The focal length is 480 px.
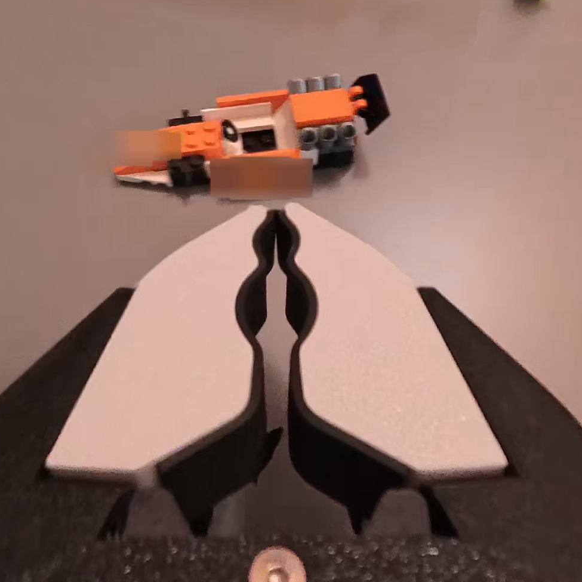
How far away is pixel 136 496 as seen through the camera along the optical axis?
0.063 metres

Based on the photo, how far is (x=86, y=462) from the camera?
0.066 metres

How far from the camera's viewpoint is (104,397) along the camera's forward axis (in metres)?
0.075

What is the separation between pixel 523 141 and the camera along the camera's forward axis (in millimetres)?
217

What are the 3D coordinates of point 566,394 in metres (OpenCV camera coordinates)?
(0.093, 0.033, 0.172)

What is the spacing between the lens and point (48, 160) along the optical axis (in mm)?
217

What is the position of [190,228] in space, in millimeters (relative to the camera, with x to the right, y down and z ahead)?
(-44, -28, 201)

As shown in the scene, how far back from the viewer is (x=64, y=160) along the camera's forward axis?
21.7 centimetres

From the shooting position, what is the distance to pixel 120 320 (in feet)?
0.288

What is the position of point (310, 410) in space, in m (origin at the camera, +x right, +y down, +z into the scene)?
(0.002, 0.017, 0.074)

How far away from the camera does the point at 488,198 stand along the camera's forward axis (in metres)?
0.205

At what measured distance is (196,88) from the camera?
23.5cm
